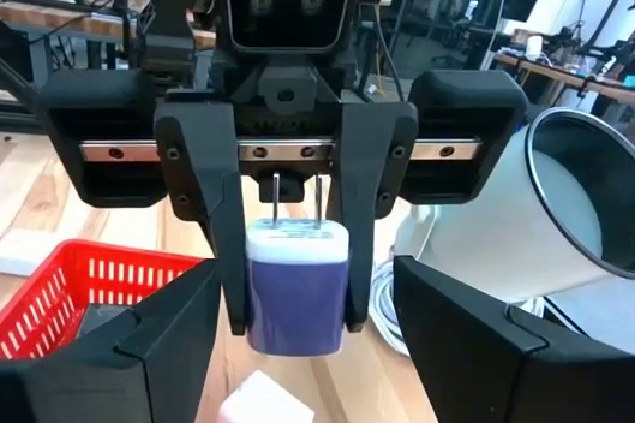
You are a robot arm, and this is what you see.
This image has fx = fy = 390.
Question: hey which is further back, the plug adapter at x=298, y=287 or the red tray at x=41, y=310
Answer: the red tray

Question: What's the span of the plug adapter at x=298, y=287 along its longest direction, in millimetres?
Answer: 38 millimetres

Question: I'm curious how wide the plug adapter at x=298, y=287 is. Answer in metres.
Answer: 0.03 metres

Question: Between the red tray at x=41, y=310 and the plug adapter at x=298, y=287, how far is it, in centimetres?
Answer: 21 centimetres

